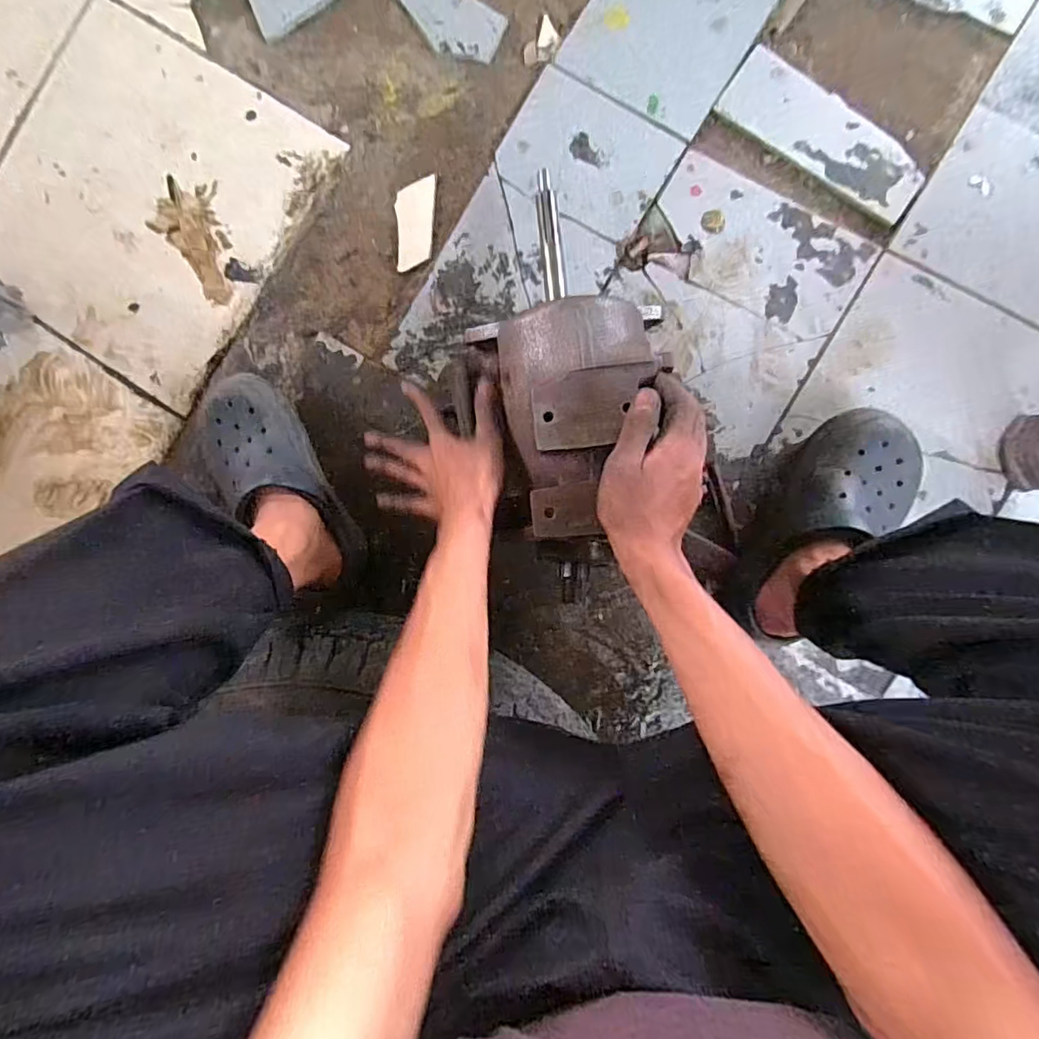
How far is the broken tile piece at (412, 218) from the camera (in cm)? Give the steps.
Opposite edges: (416, 181), (409, 271)
Physical size ≈ 11.1 cm
Apparent size = √((416 − 409)² + (271 − 181)²) = 90 px
Focal length ≈ 560 px
Depth = focal length × physical size ÷ apparent size = 560 × 11.1 ÷ 90 = 69.1 cm
